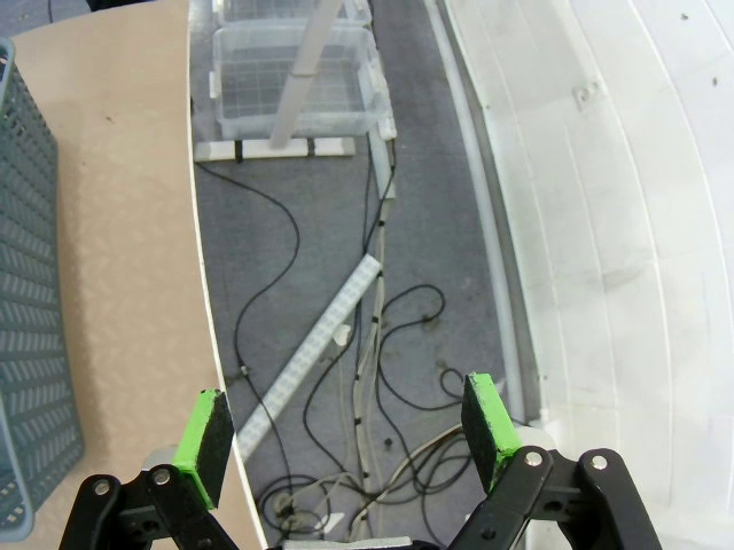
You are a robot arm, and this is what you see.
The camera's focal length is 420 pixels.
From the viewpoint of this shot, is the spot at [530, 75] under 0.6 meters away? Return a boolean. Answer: false
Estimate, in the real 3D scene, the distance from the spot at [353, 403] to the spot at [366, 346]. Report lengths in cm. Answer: 17.7 centimeters
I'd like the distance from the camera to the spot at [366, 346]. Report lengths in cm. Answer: 124.9 centimeters
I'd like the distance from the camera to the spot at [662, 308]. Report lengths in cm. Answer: 86.0 centimeters
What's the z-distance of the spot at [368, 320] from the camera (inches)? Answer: 49.7 inches
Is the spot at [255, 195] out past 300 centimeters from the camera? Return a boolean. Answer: false
